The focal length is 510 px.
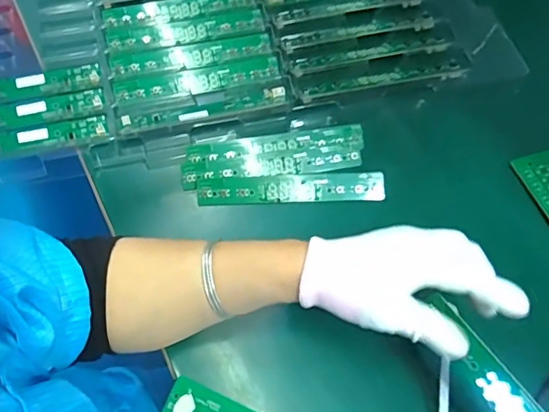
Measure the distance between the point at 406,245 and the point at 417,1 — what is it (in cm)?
35.5

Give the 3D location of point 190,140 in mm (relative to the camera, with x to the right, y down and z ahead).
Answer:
(-87, -65, 504)

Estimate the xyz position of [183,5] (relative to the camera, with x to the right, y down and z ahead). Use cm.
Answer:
(-11.0, -23.5, 59.1)

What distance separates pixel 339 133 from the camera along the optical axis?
52.8cm

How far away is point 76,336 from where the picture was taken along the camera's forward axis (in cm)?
36.0

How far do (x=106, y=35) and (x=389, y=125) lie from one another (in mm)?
324

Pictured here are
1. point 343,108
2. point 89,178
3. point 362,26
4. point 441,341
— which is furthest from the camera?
point 362,26

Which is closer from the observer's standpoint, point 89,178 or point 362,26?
point 89,178

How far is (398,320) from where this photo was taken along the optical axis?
14.59 inches

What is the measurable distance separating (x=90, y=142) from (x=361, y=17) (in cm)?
34.0

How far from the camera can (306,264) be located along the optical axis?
38.0 centimetres

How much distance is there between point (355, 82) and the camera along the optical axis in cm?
55.8

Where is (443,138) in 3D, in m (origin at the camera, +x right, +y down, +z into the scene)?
(0.166, -0.067, 0.542)

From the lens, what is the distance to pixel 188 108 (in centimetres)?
52.8

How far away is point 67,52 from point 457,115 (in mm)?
423

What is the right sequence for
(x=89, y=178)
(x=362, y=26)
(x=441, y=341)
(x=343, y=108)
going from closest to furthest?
(x=441, y=341) → (x=89, y=178) → (x=343, y=108) → (x=362, y=26)

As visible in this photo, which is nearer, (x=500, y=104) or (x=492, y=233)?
(x=492, y=233)

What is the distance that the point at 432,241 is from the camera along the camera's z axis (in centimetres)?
38.7

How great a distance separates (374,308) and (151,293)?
0.166m

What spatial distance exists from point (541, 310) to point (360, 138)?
22.2cm

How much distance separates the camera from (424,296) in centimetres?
37.1

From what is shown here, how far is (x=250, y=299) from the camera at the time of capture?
394 mm

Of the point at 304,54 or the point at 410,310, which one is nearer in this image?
the point at 410,310
